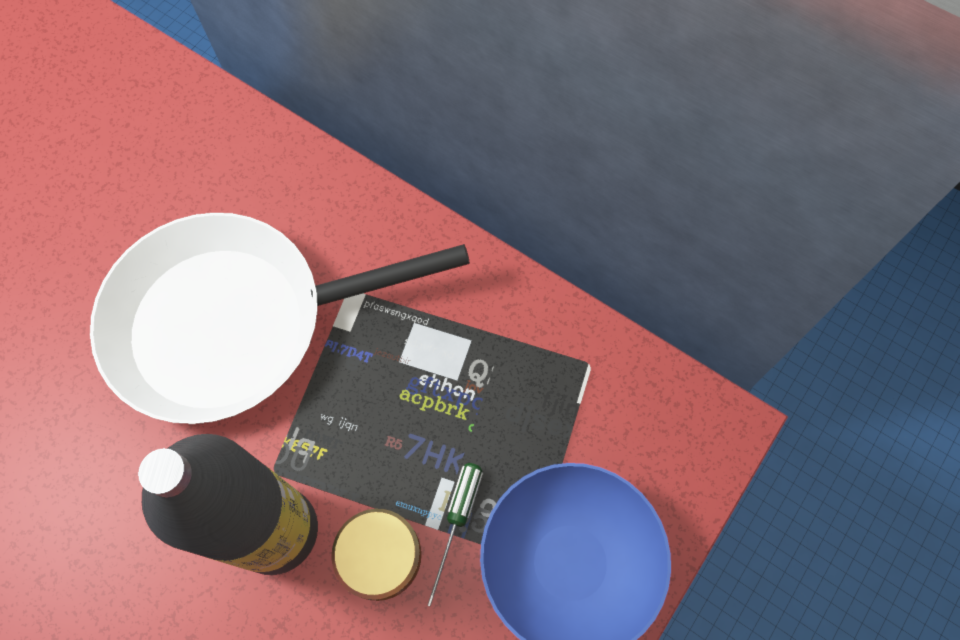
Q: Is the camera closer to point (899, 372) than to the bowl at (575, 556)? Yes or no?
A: No.
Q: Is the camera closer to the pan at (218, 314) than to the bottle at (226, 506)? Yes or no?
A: No.
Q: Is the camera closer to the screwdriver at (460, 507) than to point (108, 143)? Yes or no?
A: Yes.
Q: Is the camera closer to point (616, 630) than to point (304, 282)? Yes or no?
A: Yes.
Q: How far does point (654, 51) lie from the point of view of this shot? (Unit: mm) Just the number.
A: 955
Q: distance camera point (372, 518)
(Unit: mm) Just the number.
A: 817
